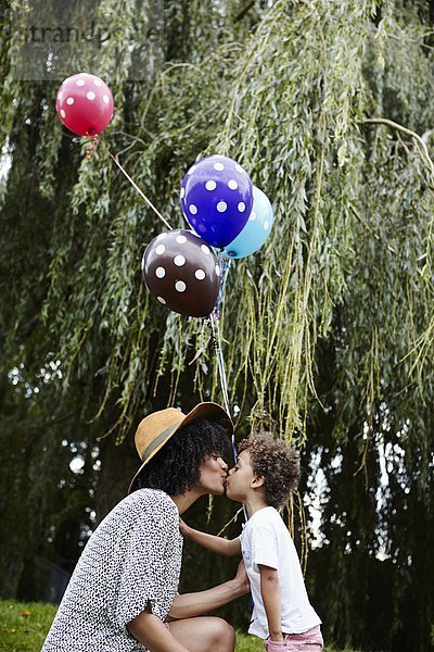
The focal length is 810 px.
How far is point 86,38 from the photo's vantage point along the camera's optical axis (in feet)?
14.3

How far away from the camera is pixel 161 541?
6.33 ft

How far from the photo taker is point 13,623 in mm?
4762

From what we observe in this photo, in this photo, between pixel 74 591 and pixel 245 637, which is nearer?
pixel 74 591

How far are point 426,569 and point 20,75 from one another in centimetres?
376

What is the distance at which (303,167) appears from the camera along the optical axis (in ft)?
11.4

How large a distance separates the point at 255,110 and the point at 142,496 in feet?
7.00

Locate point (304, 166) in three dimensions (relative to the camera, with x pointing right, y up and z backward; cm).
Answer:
(38, 68, -348)

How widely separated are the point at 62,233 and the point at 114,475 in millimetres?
1779

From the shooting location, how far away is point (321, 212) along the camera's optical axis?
3.53 meters

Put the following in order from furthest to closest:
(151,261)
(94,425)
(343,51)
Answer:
(94,425), (343,51), (151,261)

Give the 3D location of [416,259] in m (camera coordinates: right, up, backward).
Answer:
(0.96, 0.32, -3.90)

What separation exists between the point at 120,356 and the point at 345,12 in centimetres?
195

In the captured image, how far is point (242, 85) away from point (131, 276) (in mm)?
1041

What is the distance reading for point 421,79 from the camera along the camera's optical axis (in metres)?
4.80

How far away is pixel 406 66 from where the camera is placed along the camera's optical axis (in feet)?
15.3

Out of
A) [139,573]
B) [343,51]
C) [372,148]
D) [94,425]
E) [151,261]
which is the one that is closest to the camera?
[139,573]

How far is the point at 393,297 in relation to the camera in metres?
3.99

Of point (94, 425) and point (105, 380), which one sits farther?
point (94, 425)

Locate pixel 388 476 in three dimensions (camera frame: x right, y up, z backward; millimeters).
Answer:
(1043, -911, -4914)

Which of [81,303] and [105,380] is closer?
[81,303]

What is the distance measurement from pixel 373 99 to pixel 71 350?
2.13 meters

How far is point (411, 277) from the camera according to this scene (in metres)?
3.94
